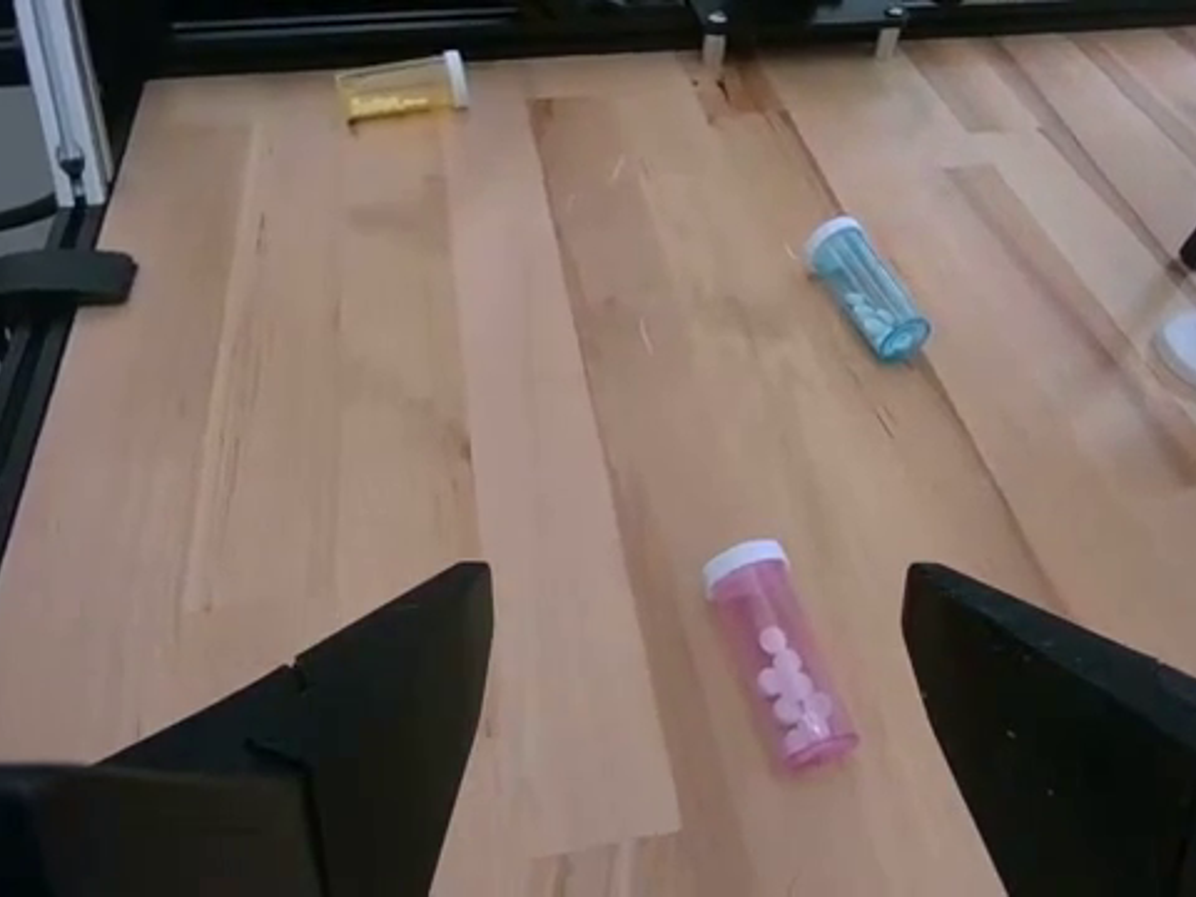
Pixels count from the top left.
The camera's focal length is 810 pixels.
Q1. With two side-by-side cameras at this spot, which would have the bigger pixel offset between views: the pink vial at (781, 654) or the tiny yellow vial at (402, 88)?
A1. the pink vial

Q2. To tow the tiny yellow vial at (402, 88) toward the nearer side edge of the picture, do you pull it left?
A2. yes

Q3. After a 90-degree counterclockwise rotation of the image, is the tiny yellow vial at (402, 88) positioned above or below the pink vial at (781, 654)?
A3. below

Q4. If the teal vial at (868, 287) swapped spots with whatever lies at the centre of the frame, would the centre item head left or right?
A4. right

